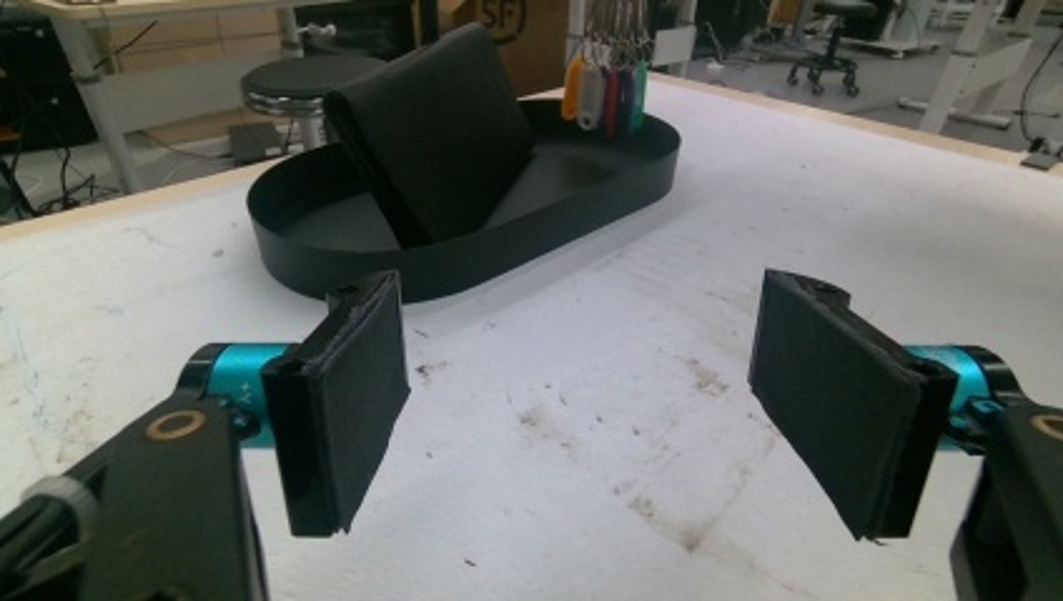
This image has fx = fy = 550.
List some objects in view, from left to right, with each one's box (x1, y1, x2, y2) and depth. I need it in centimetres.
1. black round stool: [241, 55, 386, 148]; 100.9 cm
2. black oval tray: [248, 100, 679, 303]; 32.1 cm
3. black wallet: [323, 23, 534, 248]; 29.5 cm

